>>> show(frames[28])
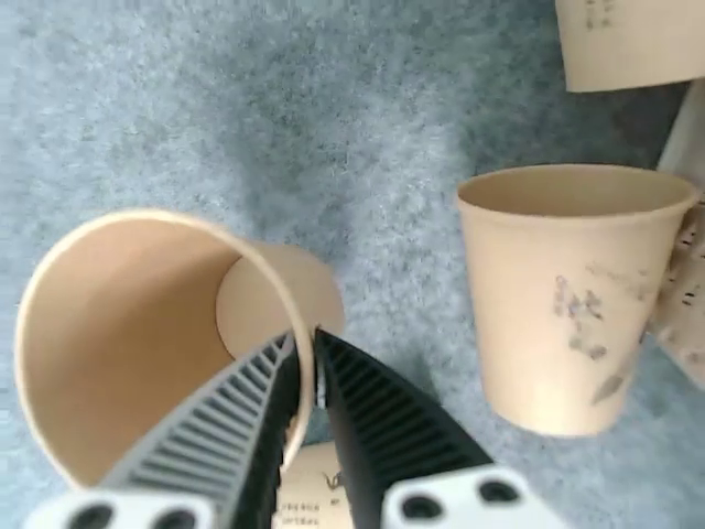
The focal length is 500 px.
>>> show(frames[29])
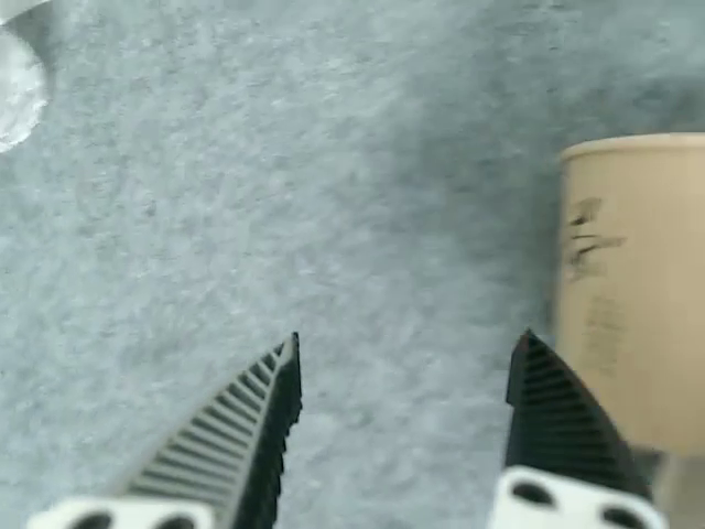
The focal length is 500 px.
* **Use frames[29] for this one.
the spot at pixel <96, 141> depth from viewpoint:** 20.9 cm.
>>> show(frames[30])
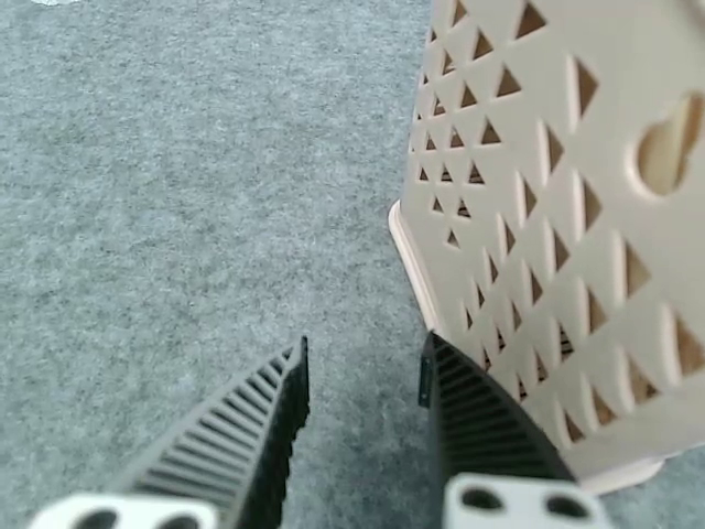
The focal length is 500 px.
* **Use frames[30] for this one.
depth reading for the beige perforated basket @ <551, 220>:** 10.4 cm.
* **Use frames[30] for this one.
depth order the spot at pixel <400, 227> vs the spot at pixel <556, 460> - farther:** The spot at pixel <400, 227>.
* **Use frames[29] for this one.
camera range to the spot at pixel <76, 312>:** 21.1 cm.
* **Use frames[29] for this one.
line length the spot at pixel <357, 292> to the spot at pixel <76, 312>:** 11.9 cm.
